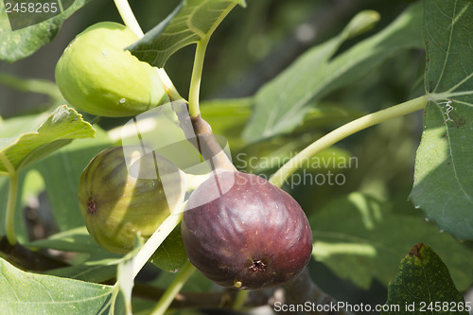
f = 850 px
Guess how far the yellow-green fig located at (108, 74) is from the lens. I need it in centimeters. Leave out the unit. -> 30.5
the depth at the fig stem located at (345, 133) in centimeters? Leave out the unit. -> 33.5
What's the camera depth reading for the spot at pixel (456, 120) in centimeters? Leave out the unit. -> 33.0
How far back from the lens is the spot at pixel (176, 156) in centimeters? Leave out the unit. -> 34.1
